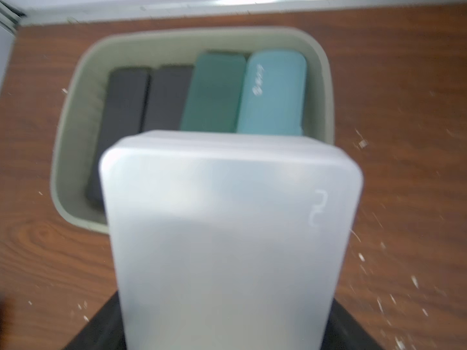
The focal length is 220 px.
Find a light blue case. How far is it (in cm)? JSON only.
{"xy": [275, 76], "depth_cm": 28.1}
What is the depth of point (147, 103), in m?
0.33
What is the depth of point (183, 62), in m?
0.33
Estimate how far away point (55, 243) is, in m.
0.35
